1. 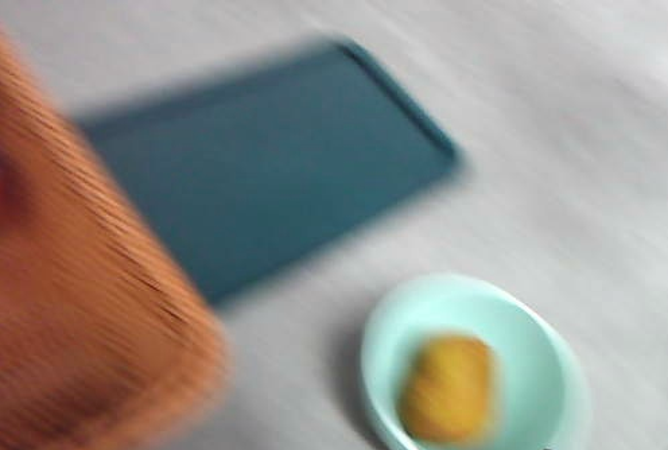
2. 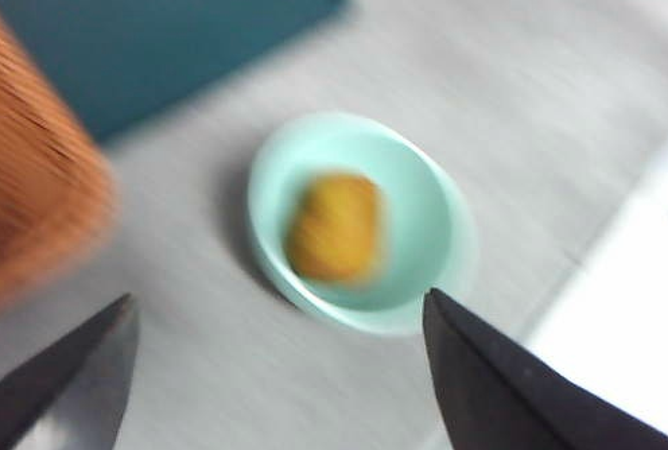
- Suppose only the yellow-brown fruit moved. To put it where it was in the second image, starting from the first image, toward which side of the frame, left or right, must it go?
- left
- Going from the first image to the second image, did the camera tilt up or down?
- down
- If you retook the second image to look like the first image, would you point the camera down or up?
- up
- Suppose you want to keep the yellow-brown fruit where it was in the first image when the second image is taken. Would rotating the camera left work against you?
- no
